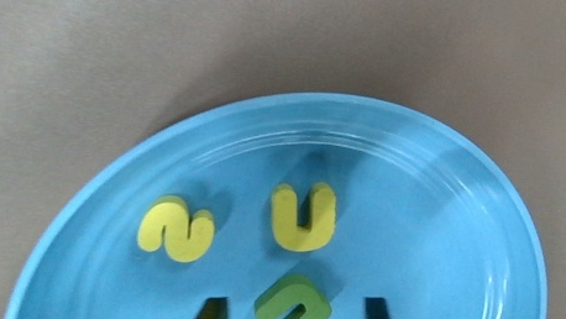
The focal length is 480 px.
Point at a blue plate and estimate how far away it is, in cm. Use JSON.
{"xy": [438, 238], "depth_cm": 19.3}
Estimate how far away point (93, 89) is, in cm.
15.9
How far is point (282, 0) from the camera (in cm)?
16.6
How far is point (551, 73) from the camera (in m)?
0.20
